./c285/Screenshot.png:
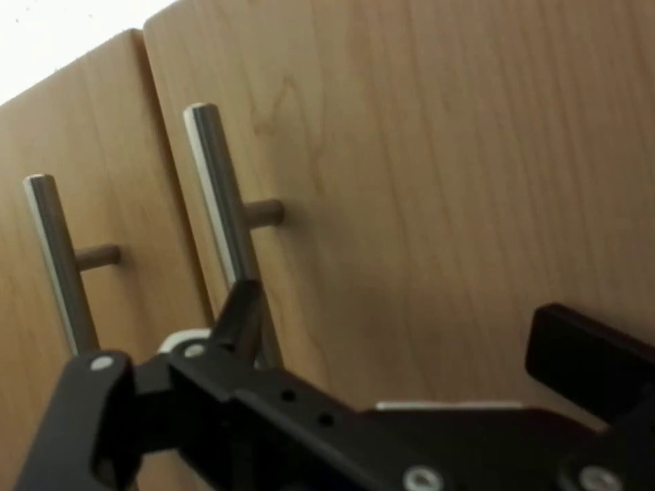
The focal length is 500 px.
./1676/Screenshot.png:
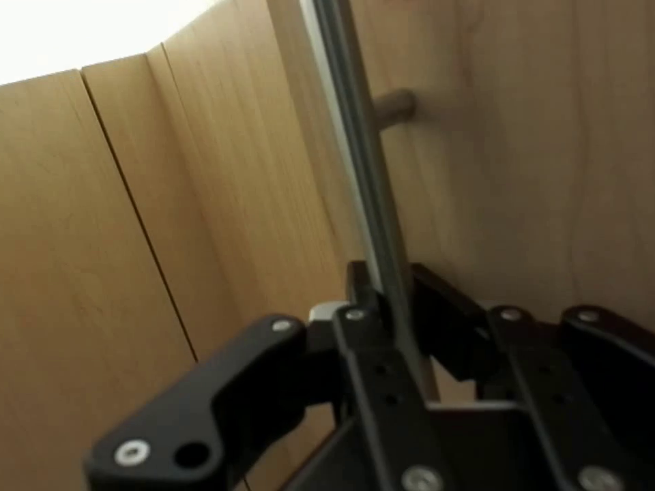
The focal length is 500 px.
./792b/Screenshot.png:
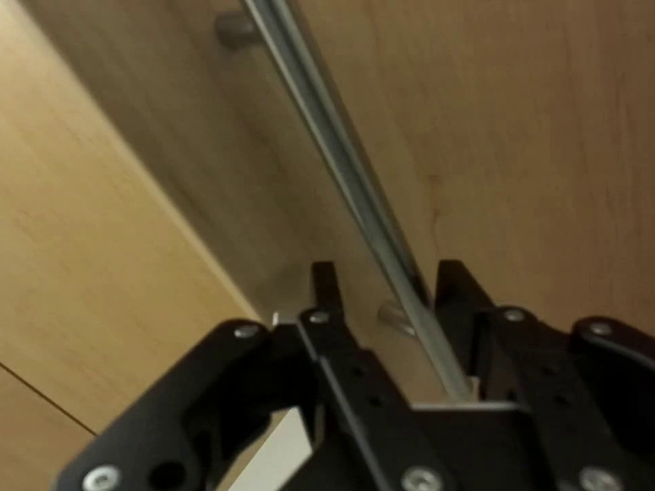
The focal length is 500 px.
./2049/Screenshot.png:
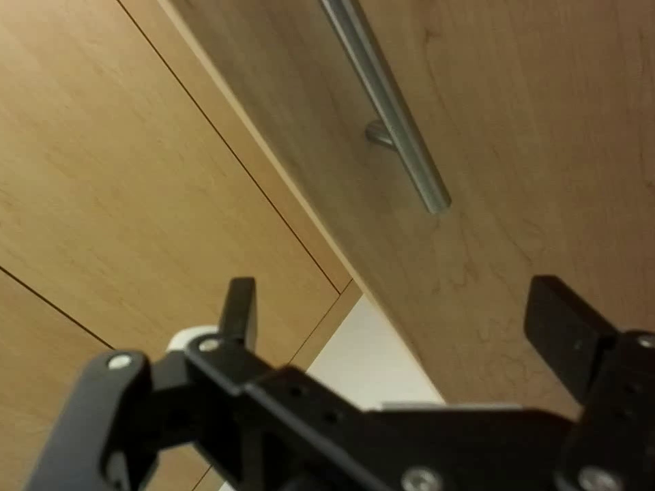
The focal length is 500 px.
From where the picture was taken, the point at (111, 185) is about 30.8 in away.
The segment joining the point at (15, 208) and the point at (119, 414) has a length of 29.2 in.
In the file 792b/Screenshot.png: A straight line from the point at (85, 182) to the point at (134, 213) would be 3.6 in long.
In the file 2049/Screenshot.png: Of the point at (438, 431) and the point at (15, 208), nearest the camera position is the point at (438, 431).
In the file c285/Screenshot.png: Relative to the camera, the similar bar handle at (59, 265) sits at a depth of 7.8 in.
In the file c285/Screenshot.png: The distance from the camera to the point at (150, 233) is 8.4 in.
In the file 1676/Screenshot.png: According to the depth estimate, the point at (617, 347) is 4.5 in from the camera.
